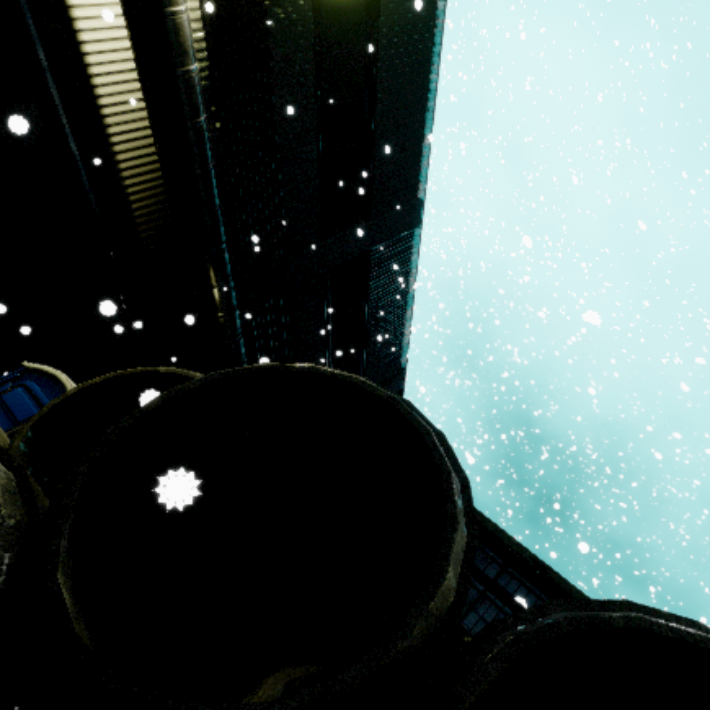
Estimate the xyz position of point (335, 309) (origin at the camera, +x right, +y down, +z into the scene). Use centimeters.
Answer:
(-60, -153, 1774)

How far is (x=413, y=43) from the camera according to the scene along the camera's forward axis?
1412 cm

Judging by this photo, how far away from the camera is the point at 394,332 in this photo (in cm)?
2091

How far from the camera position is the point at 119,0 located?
8.62m

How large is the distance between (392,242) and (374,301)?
87.9 inches

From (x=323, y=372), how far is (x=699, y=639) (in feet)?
7.36

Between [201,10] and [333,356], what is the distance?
11.2 m

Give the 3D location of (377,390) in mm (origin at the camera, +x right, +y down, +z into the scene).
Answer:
(143, 212, 3064)

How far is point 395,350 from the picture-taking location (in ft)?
71.3

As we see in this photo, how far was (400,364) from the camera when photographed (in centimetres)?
2268

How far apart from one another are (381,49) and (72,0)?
7245mm

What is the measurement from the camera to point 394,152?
15716 mm

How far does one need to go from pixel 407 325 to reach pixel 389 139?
7.85 meters

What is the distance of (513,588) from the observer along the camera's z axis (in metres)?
9.50

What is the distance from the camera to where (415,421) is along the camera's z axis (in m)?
2.89

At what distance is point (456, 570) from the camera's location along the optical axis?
232 cm

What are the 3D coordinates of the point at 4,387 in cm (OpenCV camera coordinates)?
(-492, 47, 787)
